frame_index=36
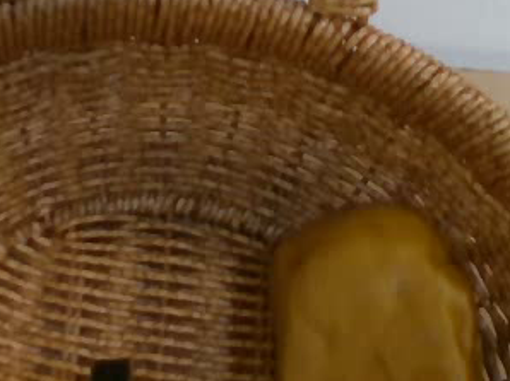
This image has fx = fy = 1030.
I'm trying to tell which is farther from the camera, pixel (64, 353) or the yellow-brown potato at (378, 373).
Pixel (64, 353)

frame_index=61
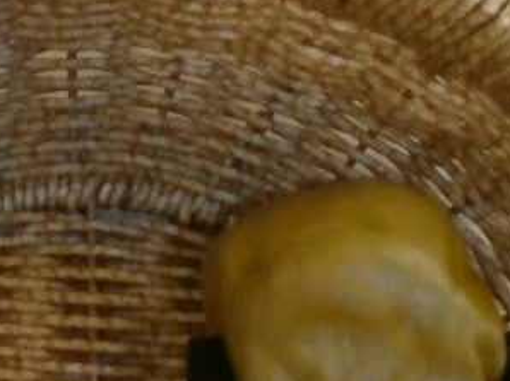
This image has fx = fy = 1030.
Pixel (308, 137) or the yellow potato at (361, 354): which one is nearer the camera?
The yellow potato at (361, 354)

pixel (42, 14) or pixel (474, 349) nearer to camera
Pixel (474, 349)

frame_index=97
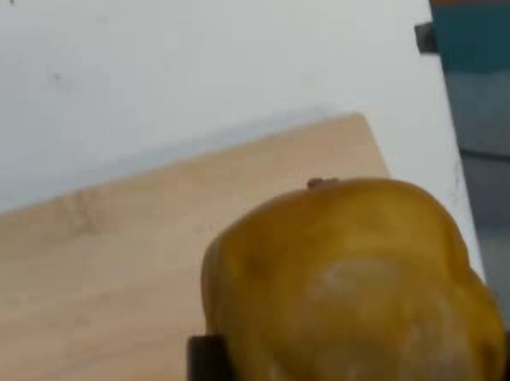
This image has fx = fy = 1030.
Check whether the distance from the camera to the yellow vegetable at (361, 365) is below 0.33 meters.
Yes

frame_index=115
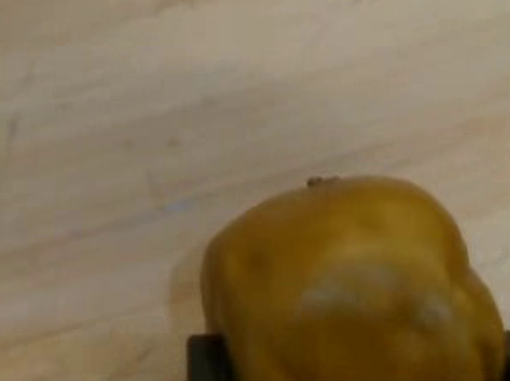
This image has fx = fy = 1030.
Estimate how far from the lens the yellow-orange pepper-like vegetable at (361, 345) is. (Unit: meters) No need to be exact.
~0.16 meters

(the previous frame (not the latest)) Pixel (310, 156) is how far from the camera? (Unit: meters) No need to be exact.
~0.42 meters

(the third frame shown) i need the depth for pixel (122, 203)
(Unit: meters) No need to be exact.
~0.42 meters

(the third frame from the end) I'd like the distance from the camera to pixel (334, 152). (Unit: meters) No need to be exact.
~0.23 meters

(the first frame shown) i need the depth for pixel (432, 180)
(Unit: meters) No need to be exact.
~0.30 meters

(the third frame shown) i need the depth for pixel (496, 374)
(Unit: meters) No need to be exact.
~0.17 meters

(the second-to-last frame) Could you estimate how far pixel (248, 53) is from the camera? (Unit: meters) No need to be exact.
~0.46 meters

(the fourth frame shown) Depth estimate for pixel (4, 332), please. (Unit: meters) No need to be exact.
~0.24 meters

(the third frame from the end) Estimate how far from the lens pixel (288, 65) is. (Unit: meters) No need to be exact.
~0.21 meters

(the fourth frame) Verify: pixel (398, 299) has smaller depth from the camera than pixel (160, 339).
Yes

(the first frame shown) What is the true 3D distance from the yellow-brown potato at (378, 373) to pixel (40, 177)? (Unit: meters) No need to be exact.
~0.12 meters

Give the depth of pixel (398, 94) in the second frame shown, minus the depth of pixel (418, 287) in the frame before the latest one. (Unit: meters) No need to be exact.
0.04 meters

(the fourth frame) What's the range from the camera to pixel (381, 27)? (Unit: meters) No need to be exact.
~0.25 meters

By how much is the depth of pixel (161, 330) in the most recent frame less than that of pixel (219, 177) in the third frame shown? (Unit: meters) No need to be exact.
0.18 meters

